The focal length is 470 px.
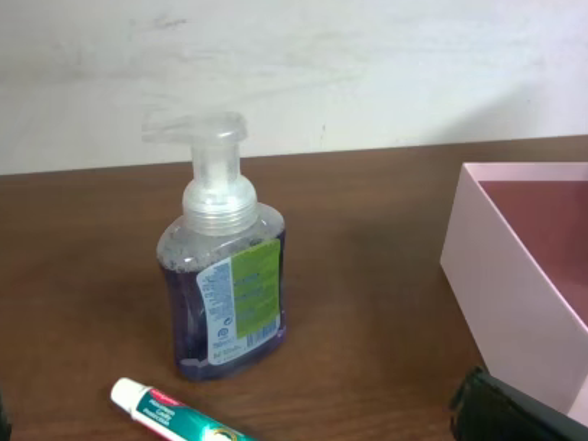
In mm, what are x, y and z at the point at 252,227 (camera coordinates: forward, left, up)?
(261, 24, -4)

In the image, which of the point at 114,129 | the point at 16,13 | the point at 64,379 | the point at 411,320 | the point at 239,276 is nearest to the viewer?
the point at 239,276

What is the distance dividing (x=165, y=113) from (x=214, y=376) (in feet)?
1.235

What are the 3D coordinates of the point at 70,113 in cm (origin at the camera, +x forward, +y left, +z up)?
(54.9, 27.4, 13.2)

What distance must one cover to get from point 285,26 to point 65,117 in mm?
286

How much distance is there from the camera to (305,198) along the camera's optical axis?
0.519 meters

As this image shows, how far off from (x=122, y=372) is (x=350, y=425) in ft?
0.497

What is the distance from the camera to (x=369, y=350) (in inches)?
12.95

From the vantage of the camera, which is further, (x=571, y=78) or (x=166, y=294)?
(x=571, y=78)

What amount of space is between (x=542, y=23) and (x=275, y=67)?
1.051ft

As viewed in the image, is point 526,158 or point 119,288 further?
point 526,158

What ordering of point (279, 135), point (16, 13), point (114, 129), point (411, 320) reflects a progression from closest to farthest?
point (411, 320), point (16, 13), point (114, 129), point (279, 135)

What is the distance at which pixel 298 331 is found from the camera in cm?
34.3

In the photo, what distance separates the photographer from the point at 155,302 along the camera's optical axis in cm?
36.4

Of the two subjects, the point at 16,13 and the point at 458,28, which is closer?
the point at 16,13

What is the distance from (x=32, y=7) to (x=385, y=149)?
455 mm

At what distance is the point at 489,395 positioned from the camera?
8.8 centimetres

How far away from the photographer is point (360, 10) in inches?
21.79

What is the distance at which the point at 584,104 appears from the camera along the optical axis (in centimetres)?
66.2

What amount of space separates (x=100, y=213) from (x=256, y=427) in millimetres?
313

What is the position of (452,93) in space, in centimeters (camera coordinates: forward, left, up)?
(62.3, -19.8, 16.0)

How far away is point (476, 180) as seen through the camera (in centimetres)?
35.3

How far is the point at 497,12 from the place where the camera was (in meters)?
0.582
